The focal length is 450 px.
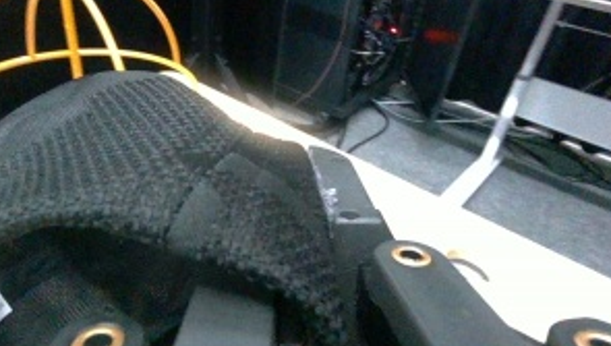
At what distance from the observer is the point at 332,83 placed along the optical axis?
5.758 ft

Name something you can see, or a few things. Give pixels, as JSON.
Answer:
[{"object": "stand", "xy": [63, 19]}]

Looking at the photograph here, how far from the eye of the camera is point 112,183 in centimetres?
6.9

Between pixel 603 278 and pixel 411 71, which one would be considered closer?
pixel 603 278

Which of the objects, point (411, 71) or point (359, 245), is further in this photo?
point (411, 71)

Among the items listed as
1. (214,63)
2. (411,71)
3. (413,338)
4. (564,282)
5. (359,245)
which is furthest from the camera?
(411,71)

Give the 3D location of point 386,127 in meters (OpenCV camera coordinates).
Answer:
(0.343, -0.198, 1.995)

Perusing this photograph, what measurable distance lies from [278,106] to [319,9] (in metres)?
0.48

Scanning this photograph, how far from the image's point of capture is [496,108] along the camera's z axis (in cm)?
210.9

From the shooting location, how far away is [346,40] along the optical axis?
5.234 feet

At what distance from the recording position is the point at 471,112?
2154 mm

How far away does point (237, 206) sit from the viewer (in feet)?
0.24

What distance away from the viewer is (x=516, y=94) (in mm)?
1589

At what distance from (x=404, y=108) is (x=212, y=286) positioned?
2.15 meters

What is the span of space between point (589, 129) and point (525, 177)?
29.3cm

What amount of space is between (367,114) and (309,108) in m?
0.31

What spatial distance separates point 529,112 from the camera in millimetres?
1635

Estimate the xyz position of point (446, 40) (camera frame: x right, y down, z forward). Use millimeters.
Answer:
(504, -481, 1684)
